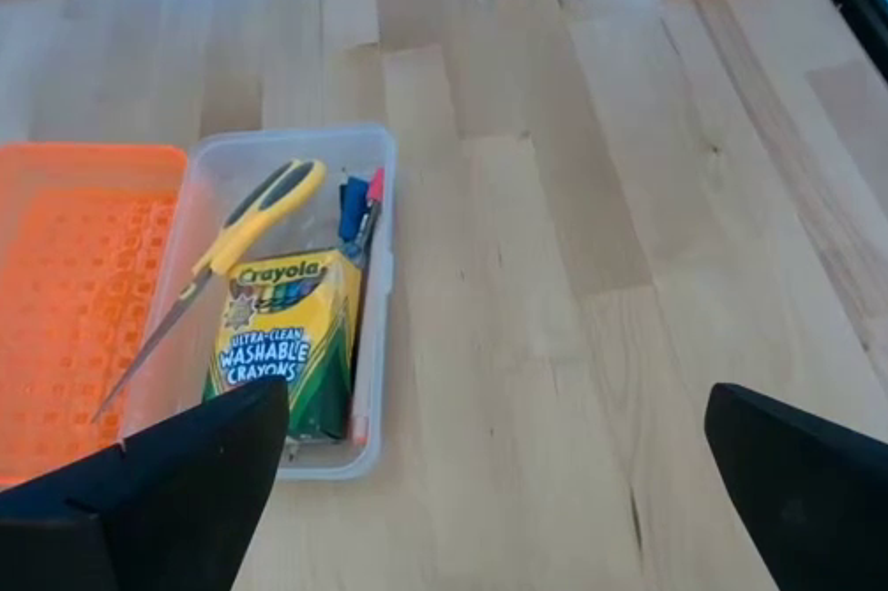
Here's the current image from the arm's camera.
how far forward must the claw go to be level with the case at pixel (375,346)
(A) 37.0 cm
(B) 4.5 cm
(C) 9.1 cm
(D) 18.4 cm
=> D
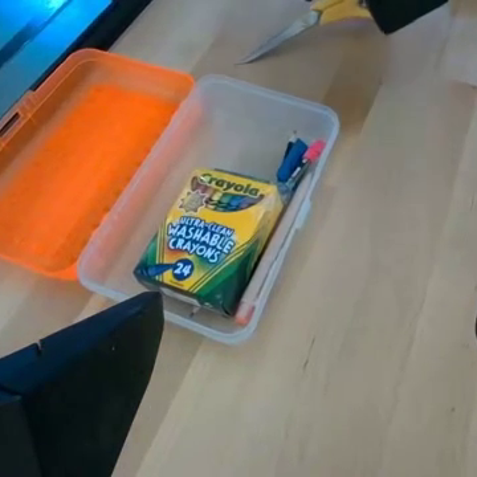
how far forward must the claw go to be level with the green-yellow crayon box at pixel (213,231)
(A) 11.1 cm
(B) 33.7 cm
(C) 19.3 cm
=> C
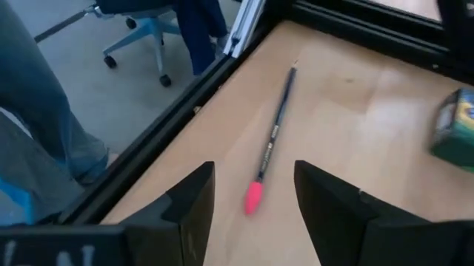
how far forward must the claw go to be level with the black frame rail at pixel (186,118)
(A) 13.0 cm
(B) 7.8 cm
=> A
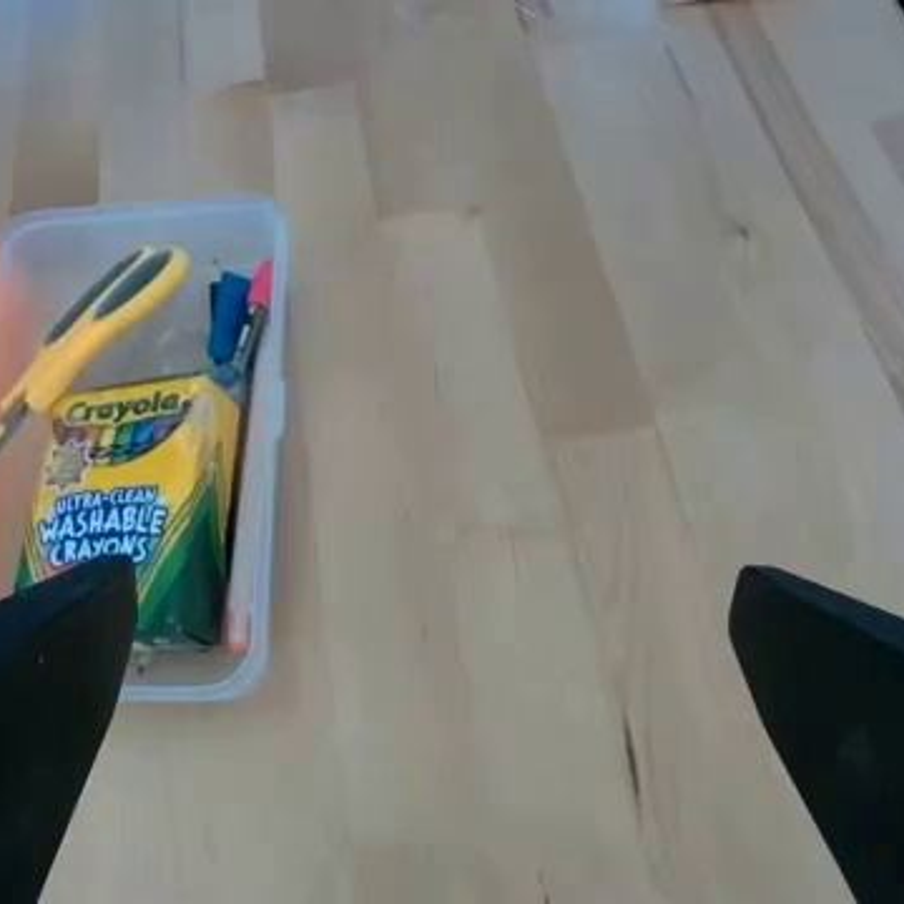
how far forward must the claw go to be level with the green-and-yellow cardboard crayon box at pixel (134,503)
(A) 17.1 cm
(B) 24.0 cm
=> A
